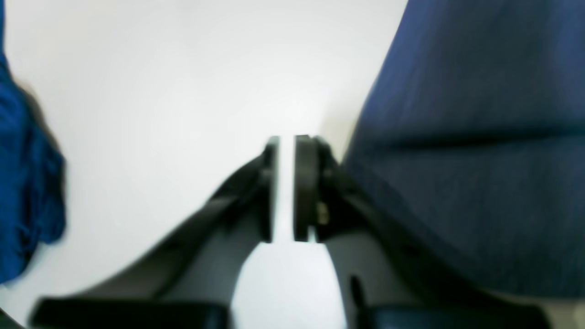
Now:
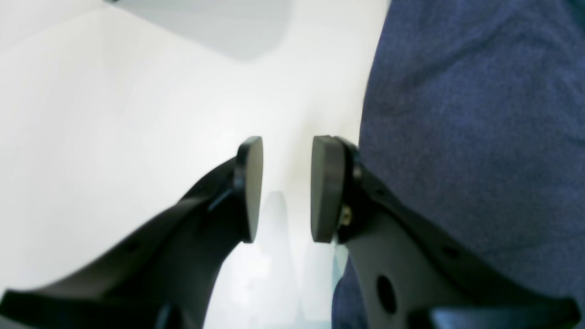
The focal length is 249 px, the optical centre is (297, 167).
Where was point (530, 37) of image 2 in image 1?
out of view
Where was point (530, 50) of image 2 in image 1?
out of view
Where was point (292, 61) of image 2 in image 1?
out of view
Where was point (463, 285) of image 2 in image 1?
on the gripper
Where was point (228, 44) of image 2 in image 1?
out of view
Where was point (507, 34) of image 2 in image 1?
out of view
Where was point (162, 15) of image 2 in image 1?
out of view
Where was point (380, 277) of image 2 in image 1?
on the gripper
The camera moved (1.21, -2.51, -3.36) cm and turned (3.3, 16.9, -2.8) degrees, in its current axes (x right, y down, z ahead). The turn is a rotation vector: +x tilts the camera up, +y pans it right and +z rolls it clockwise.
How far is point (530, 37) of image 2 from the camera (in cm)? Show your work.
In image 1: out of view, so can't triangulate
Depth by eye ≈ 19.0 cm
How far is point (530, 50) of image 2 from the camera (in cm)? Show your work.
In image 1: out of view, so can't triangulate
Depth by eye ≈ 18.9 cm
